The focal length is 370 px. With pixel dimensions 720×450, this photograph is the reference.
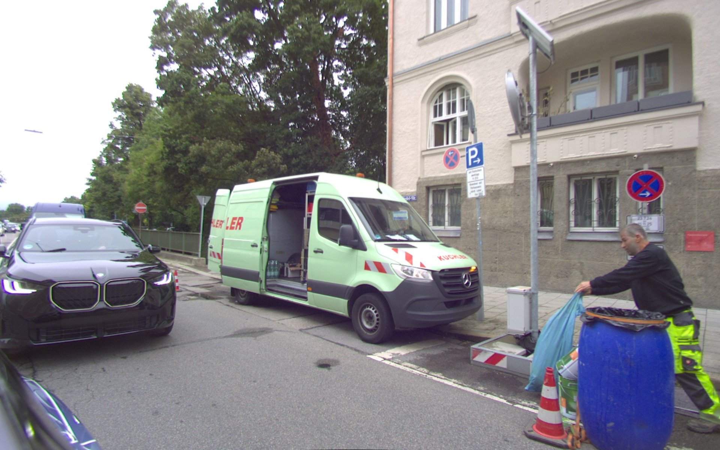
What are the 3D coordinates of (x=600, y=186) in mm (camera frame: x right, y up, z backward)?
(5666, 820, -8594)

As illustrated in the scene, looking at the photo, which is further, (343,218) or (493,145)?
(493,145)

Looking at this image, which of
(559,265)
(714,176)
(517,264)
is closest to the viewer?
(714,176)

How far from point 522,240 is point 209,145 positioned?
57.6 feet

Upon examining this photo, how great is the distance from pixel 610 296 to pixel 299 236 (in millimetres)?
6912

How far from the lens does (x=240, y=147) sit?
19658 millimetres

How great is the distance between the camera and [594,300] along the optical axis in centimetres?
799

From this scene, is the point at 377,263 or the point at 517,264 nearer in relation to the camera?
the point at 377,263

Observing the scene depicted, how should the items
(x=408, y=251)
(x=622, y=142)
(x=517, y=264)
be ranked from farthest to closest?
1. (x=517, y=264)
2. (x=622, y=142)
3. (x=408, y=251)

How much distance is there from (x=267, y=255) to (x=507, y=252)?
6183 millimetres

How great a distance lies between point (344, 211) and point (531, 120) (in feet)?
9.24

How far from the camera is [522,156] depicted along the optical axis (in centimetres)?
949

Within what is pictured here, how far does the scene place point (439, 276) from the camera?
487cm

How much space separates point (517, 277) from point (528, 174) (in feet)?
8.32

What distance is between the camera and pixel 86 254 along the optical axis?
7134 millimetres

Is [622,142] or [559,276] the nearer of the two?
[622,142]

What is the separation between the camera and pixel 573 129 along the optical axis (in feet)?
28.3

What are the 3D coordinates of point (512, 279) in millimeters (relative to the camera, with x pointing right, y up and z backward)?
(4073, -1404, -9664)

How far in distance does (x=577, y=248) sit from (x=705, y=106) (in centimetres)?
346

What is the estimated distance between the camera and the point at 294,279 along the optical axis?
24.6 ft

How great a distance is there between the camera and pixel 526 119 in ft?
15.0

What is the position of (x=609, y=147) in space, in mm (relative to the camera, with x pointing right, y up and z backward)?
(5575, 1623, -8178)

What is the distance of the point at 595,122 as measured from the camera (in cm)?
837
